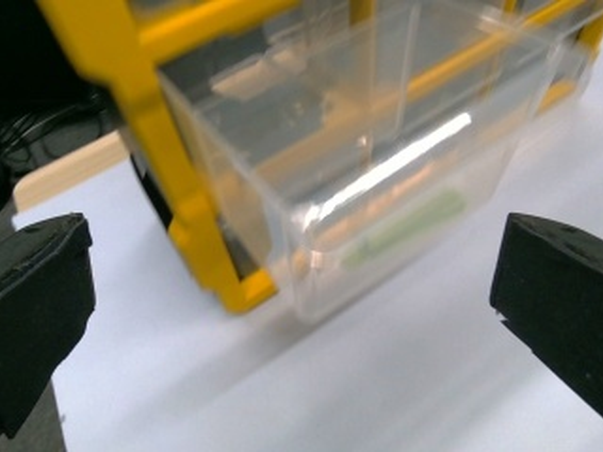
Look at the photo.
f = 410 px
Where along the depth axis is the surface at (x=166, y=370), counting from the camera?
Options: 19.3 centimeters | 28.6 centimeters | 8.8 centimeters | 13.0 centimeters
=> 28.6 centimeters
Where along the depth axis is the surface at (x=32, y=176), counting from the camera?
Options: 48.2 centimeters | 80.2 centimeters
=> 48.2 centimeters
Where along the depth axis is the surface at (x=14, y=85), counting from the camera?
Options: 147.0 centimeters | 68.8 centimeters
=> 147.0 centimeters
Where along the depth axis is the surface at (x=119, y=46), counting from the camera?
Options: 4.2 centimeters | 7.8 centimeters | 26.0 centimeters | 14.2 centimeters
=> 14.2 centimeters
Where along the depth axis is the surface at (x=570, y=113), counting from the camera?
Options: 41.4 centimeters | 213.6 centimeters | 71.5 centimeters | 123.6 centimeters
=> 41.4 centimeters
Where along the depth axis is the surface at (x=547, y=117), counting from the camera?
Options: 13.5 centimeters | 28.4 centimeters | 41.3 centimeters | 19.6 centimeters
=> 41.3 centimeters
